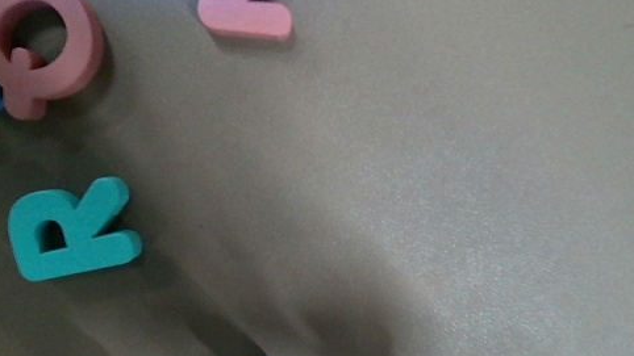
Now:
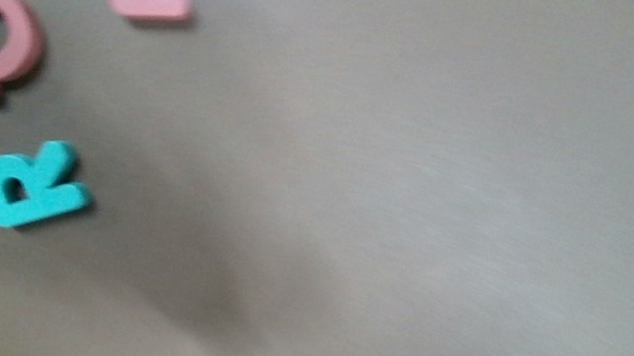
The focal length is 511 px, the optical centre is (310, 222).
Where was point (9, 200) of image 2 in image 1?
[43, 248]
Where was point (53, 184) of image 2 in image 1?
[99, 231]
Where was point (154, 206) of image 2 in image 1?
[221, 267]
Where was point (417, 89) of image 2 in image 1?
[558, 147]
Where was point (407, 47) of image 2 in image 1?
[550, 95]
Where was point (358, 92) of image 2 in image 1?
[486, 145]
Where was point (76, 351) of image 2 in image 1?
out of view
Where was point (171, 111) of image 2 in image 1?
[255, 150]
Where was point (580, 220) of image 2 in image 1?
out of view
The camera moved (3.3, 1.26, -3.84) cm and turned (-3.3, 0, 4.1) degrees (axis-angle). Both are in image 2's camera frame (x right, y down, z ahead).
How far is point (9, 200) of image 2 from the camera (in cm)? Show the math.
Match in image 1: (43, 248)
Lens distortion: small
Without the rotation = (43, 248) rotated by (3.3, 0, -4.1) degrees = (45, 238)
Shift in y = 238 - 200 = 38 px
Pixels from centre = 238 - 222 = 16 px
Depth = (focal length * move down - pixels from centre * move ahead) / shift = (511 * 1.26 - 16 * (-3.84)) / 38 = (643.86 - (-61.44)) / 38 = 705.3 / 38 = 18.6 cm
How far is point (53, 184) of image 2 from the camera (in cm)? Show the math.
Match in image 1: (99, 231)
Lens distortion: small
Without the rotation = (99, 231) rotated by (3.3, 0, -4.1) degrees = (99, 217)
Shift in x = 99 - 53 = 46 px
Pixels from centre = 99 - 310 = -211 px
Depth = (focal length * move right - pixels from centre * move ahead) / shift = (511 * 3.3 - (-211) * (-3.84)) / 46 = (1686.3 - 810.24) / 46 = 876.06 / 46 = 19.0 cm
